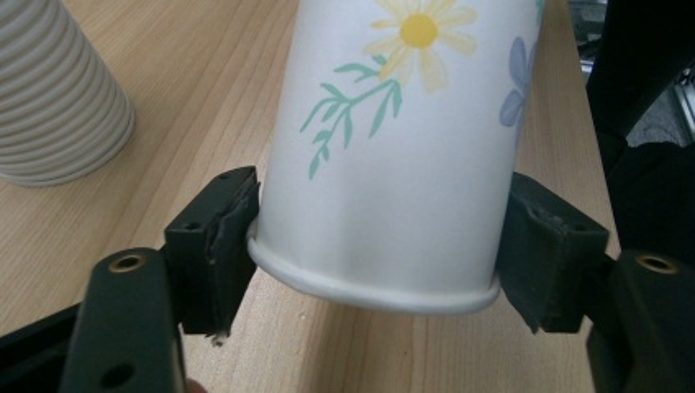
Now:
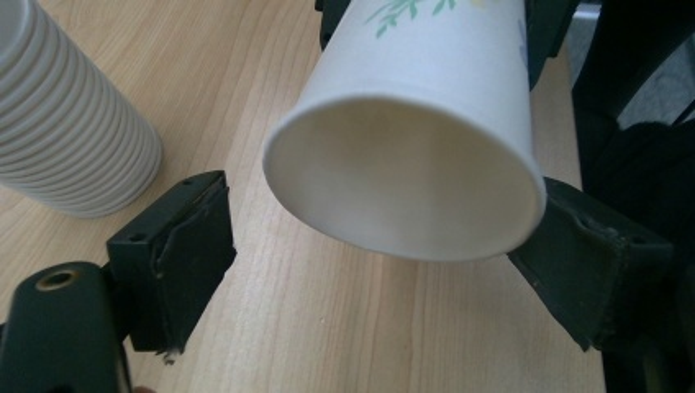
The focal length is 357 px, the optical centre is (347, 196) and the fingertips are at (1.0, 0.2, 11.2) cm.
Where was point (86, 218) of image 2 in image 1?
[31, 187]
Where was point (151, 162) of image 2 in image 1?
[119, 133]
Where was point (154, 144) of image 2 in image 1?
[127, 115]
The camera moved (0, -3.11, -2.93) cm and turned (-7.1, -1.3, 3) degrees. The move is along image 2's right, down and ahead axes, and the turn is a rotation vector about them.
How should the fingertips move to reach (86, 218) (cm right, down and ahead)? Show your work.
Match in image 1: (31, 187)
Lens distortion: small
Corrected for the turn = (31, 187) rotated by (7.1, 1.3, -3) degrees = (42, 159)
Disparity in y = 159 - 218 = -59 px
Pixels from centre = 159 - 196 = -37 px
Depth = (focal length * move down - pixels from centre * move ahead) / disparity = (357 * (-3.11) - (-37) * (-2.93)) / (-59) = (-1110.27 - 108.41) / (-59) = -1218.68 / (-59) = 20.7 cm
Right of the camera ≈ -15.3 cm
Down from the camera ≈ 1.3 cm
From the fingertips = (right, down, depth) - fingertips = (-15.3, 1.3, 20.7) - (1.0, 0.2, 11.2) = (-16.3, 1.1, 9.5) cm
If I closed now, would that point be between the fingertips? no
